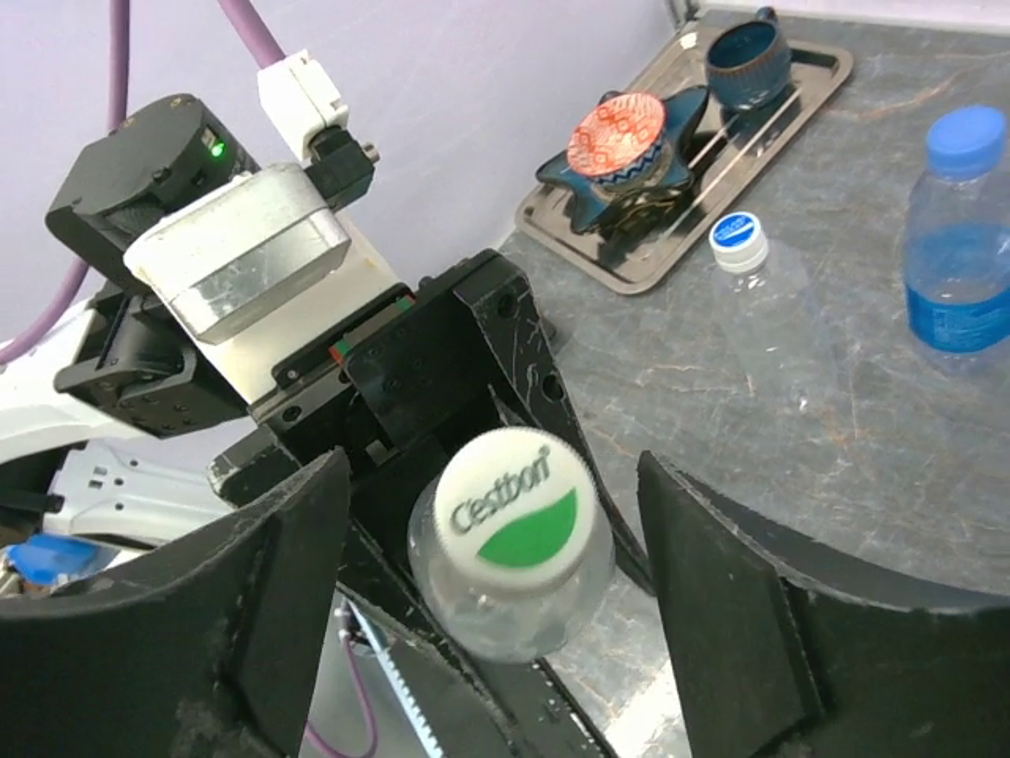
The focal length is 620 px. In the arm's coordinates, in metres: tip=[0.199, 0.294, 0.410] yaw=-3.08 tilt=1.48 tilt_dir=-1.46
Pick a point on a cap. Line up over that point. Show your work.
Cap: at (516, 512)
Spot straight below the gripper: (626, 559)
Error right in the image ≈ 0.015 m (measured parallel to the ground, though from here the point appears left of the landing spot)
Error up in the image ≈ -0.020 m (measured parallel to the ground, though from here the point appears above the landing spot)
Image right, in the arm's axes = (cos(yaw), sin(yaw)) = (cos(-3.08), sin(-3.08)) = (-0.998, -0.062)
Image up, in the arm's axes = (-sin(yaw), cos(yaw)) = (0.062, -0.998)
Move = error right * image right + error up * image up = 0.015 * (-0.998, -0.062) + (-0.020) * (0.062, -0.998) = (-0.016, 0.019) m
Goal = tip + move = (0.199, 0.294) + (-0.016, 0.019) = (0.183, 0.313) m
Length of the move = sqrt((-0.016)^2 + 0.019^2) = 0.025 m
Lined up already (within 0.02 m)? 0.025 >= 0.02, so no
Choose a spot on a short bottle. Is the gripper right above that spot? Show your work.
Short bottle: at (766, 303)
Spot straight below the gripper: (626, 559)
Error right in the image ≈ 0.062 m
Error up in the image ≈ 0.192 m
Image right, in the arm's axes = (cos(yaw), sin(yaw)) = (cos(-3.08), sin(-3.08)) = (-0.998, -0.062)
Image up, in the arm's axes = (-sin(yaw), cos(yaw)) = (0.062, -0.998)
Move = error right * image right + error up * image up = 0.062 * (-0.998, -0.062) + 0.192 * (0.062, -0.998) = (-0.050, -0.195) m
Goal = tip + move = (0.199, 0.294) + (-0.050, -0.195) = (0.149, 0.099) m
Length of the move = sqrt((-0.050)^2 + (-0.195)^2) = 0.201 m
Lined up (within 0.02 m)? 0.201 >= 0.02, so no
